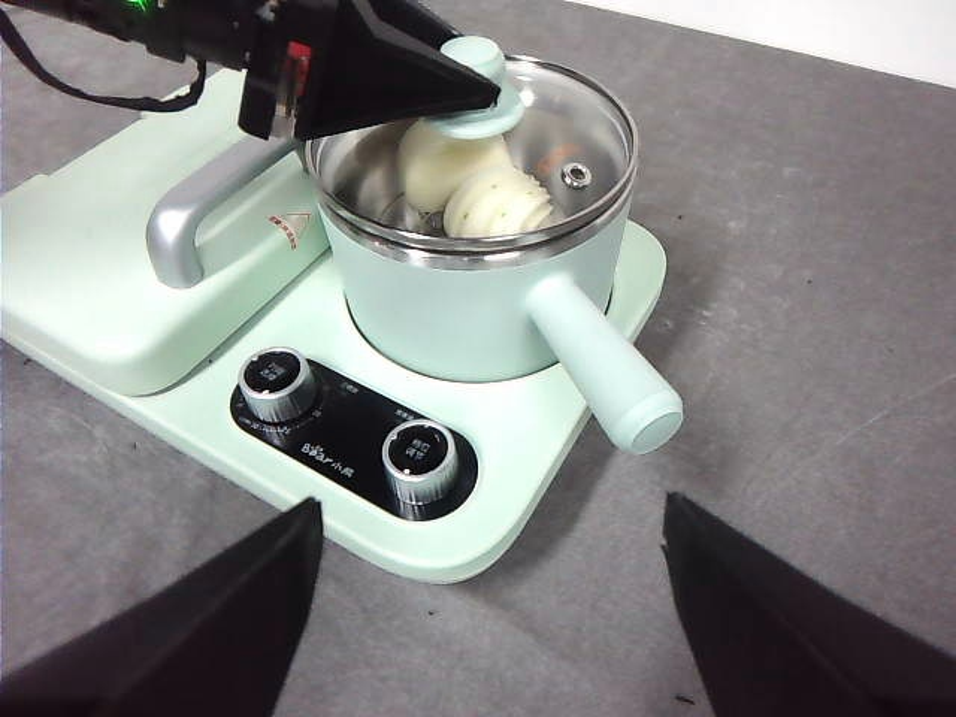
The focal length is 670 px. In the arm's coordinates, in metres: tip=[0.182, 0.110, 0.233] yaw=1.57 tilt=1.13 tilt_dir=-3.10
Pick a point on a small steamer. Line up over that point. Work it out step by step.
Small steamer: pixel (448, 305)
Spot straight below the gripper: below the picture
Error right in the picture ≈ -0.025 m
Error up in the picture ≈ 0.158 m
Picture right, in the arm's axes = (cos(yaw), sin(yaw)) = (cos(1.57), sin(1.57)) = (0.001, 1.000)
Picture up, in the arm's axes = (-sin(yaw), cos(yaw)) = (-1.000, 0.001)
Move = error right · picture right + error up · picture up = -0.025 · (0.001, 1.000) + 0.158 · (-1.000, 0.001) = (-0.158, -0.025) m
Goal = tip + move = (0.182, 0.110) + (-0.158, -0.025) = (0.024, 0.085) m
Length of the move = √((-0.158)² + (-0.025)²) = 0.160 m
Already lined up (within 0.02 m)? 0.160 ≥ 0.02, so no
